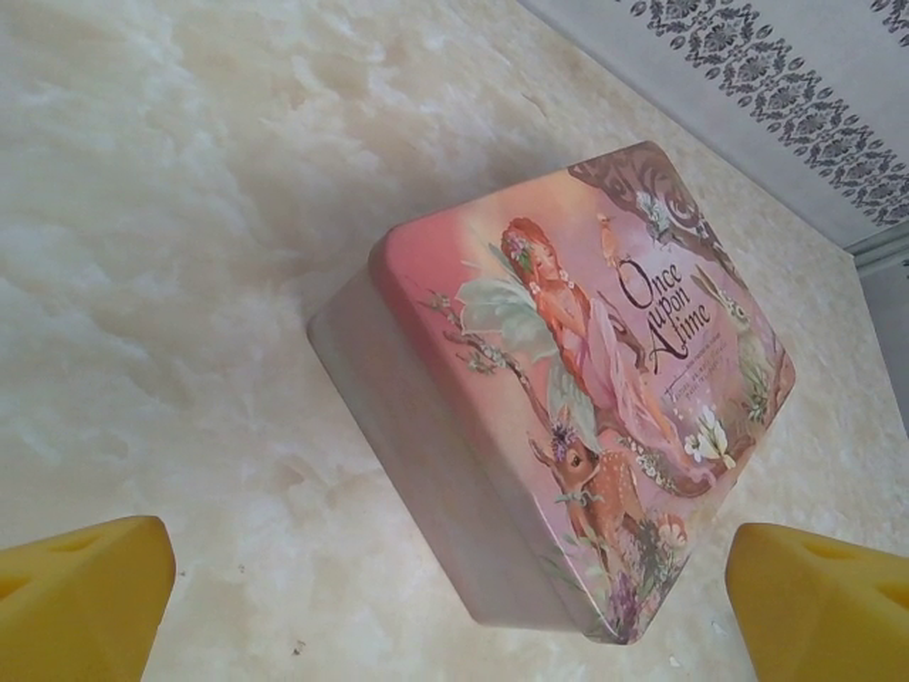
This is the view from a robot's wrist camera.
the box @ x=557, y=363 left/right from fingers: Right by 4.4 centimeters.
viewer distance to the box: 23.0 centimeters.
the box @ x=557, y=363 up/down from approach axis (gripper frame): Down by 3.5 centimeters.
